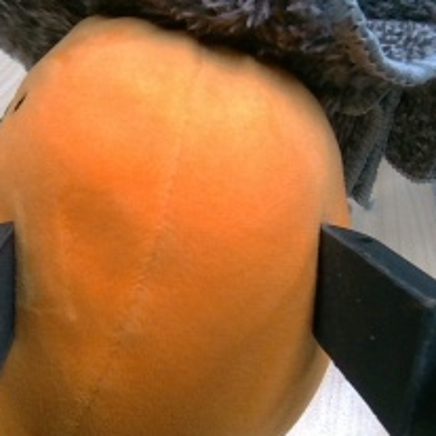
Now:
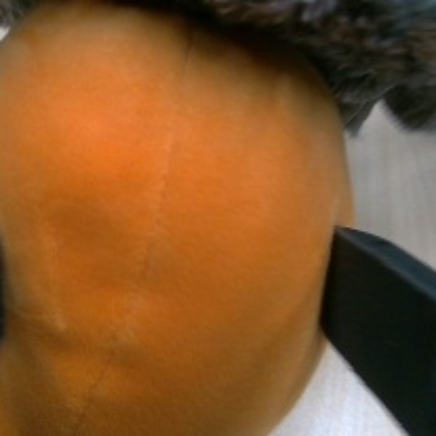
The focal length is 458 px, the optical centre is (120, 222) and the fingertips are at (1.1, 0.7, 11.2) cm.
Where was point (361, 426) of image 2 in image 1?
out of view
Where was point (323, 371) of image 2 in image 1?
[322, 391]
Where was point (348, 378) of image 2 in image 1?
[343, 397]
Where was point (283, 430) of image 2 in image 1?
out of view
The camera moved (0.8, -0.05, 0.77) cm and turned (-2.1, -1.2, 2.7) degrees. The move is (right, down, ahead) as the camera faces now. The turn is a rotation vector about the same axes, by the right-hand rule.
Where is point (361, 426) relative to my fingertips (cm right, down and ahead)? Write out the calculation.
Match in image 1: out of view, so can't triangulate
Estimated depth ≈ 15.0 cm
Right of the camera ≈ 8.0 cm
Down from the camera ≈ 6.8 cm
Offset = (right, down, depth) − fingertips = (8.0, 6.8, 15.0) − (1.1, 0.7, 11.2) = (6.9, 6.1, 3.8) cm
Between the fingers? no
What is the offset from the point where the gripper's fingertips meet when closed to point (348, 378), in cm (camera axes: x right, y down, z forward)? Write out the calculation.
Match in image 1: (343, 397)
Lens distortion: small
Without the rotation = (343, 397) rotated by (2.1, 1.2, -2.7) degrees = (360, 369)
Disparity in x = 360 − 348 = 12 px
Pixels from centre = 360 − 120 = 240 px
Depth = (focal length × move right − pixels from centre × move ahead) ÷ disparity = (458 × 0.8 − 240 × 0.77) ÷ 12 = (366.4 − 184.8) ÷ 12 = 181.6 ÷ 12 = 15.1 cm
Right of the camera = (x − centre x) × depth ÷ focal length = (348 − 120) × 15.1 ÷ 458 = 7.5 cm
Down from the camera = (y − centre y) × depth ÷ focal length = (378 − 222) × 15.1 ÷ 458 = 5.1 cm
Offset = (right, down, depth) − fingertips = (7.5, 5.1, 15.1) − (1.1, 0.7, 11.2) = (6.4, 4.4, 3.9) cm
Between the fingers? no
